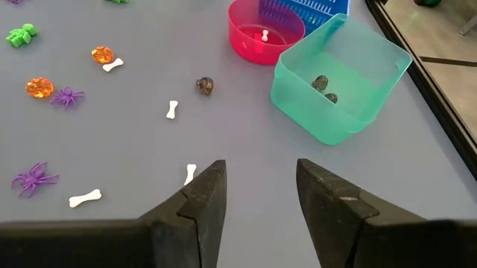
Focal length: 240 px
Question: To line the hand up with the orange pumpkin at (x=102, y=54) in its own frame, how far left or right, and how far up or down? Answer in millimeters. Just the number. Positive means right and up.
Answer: [-184, 42]

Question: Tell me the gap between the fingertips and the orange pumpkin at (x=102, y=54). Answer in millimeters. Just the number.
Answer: 294

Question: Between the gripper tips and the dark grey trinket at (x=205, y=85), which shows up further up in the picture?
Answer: the dark grey trinket at (x=205, y=85)

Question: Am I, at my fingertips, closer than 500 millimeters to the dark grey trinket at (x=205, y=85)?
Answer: yes

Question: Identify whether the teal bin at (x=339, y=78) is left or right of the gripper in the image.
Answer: right

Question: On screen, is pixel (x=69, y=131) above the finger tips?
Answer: yes

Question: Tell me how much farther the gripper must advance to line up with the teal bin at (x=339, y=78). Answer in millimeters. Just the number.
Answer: 295

